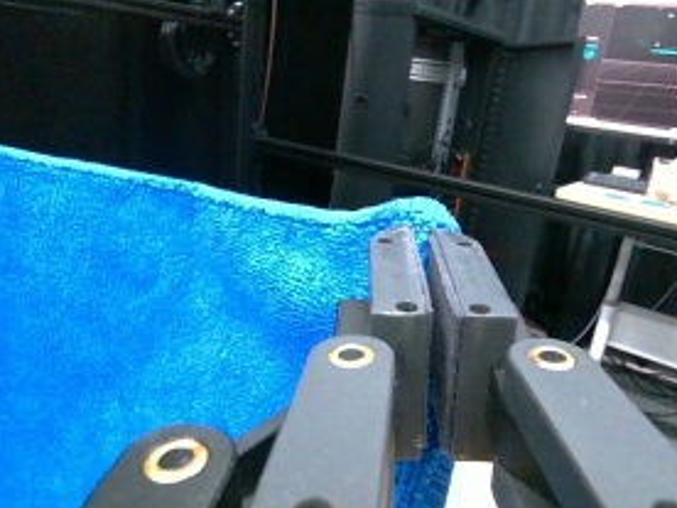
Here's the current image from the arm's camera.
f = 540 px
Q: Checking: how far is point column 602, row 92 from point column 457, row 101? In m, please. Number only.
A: 0.71
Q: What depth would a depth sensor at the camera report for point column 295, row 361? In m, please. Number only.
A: 0.15
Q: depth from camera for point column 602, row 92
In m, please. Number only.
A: 1.41
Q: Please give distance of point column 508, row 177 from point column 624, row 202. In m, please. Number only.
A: 0.64
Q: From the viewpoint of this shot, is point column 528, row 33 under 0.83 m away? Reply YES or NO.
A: NO
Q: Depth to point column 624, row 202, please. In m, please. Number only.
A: 1.15
